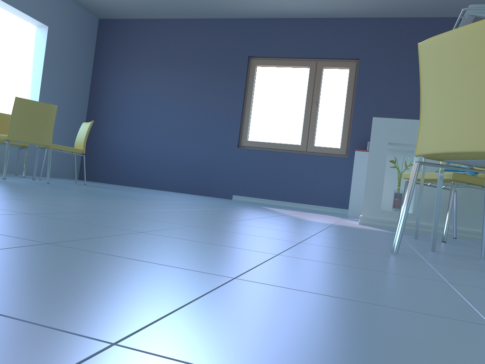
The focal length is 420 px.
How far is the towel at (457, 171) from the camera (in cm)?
249.2
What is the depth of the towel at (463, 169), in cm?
249.2
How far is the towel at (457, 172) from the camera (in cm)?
248.9
